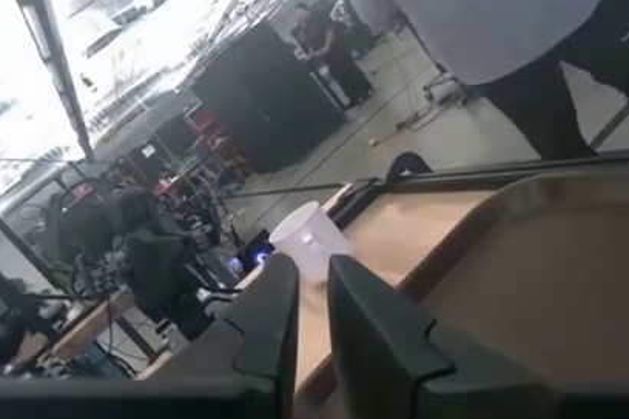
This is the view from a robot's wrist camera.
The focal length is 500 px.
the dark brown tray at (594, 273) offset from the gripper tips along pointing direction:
240 mm
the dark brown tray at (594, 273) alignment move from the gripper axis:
right by 238 mm, down by 129 mm
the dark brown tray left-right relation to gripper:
right
